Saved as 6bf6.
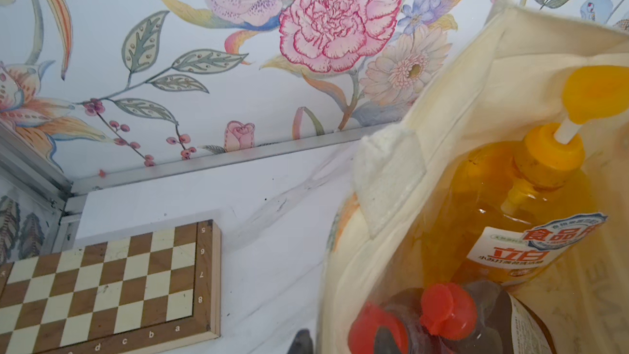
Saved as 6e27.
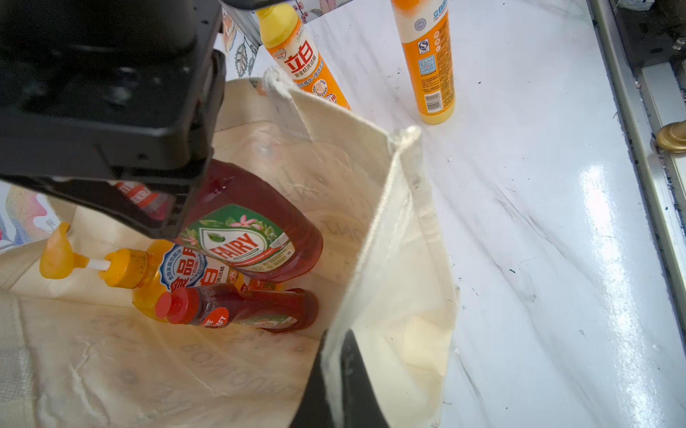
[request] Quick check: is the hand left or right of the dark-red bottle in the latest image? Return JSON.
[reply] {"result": "right"}
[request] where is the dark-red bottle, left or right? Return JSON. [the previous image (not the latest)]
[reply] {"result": "right"}
